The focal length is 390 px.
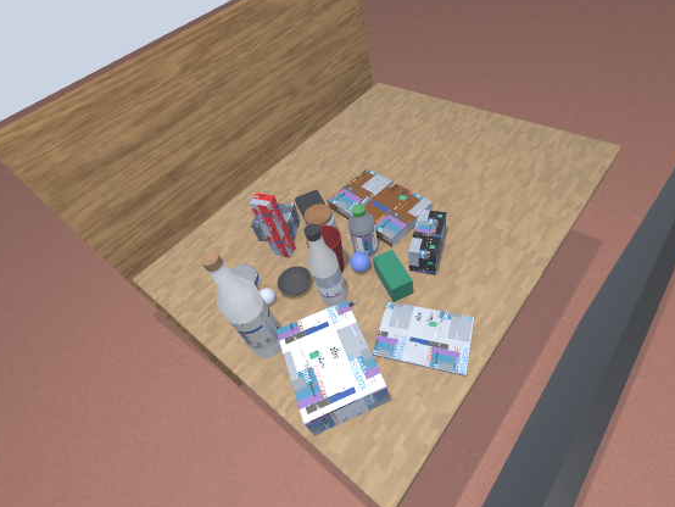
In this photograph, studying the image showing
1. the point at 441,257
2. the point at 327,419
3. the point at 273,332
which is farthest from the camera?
the point at 441,257

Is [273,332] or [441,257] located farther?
[441,257]

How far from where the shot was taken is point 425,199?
1008 millimetres

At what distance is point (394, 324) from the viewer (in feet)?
2.694

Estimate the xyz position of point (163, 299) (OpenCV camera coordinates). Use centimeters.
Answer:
(-43.3, 11.5, 99.6)

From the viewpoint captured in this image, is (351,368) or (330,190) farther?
(330,190)

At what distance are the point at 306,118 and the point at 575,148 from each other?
0.836 m

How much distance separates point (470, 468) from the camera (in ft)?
4.443

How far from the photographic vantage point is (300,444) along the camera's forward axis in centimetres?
151.8

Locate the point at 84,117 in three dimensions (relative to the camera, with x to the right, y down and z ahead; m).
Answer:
(-0.535, -0.288, 0.857)

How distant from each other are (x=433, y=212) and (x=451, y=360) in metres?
0.346

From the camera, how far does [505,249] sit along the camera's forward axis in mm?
900

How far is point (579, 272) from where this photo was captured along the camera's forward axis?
1.755 m

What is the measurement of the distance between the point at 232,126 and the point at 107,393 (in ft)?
4.681

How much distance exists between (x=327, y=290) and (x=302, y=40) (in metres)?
0.809

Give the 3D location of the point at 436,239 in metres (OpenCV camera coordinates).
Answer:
(0.224, -0.031, 0.861)

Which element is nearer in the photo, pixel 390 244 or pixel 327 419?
pixel 327 419

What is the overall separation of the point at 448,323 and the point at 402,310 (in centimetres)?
10.1

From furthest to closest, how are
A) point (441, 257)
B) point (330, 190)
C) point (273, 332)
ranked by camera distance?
point (330, 190) → point (441, 257) → point (273, 332)

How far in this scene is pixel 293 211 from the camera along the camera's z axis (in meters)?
1.028

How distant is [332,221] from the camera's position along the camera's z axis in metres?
0.952

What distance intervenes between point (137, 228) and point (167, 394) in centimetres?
101.8

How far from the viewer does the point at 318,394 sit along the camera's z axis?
26.95 inches
